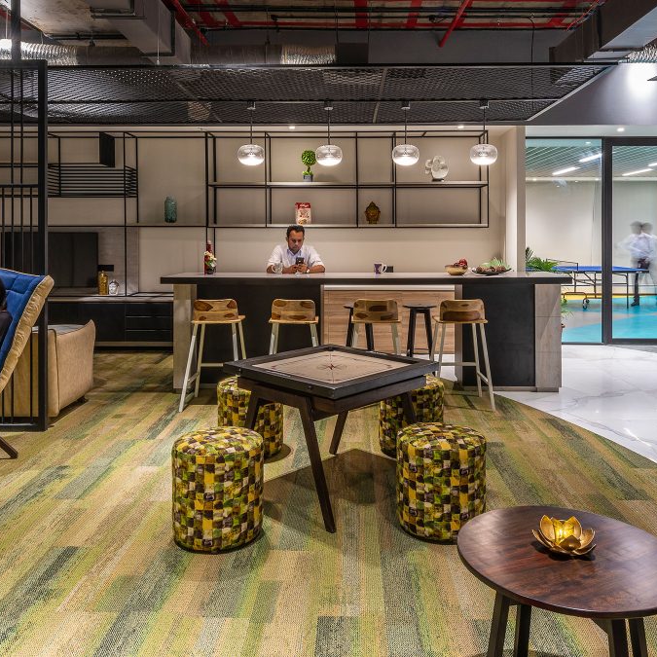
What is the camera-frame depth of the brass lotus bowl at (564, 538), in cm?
179.3
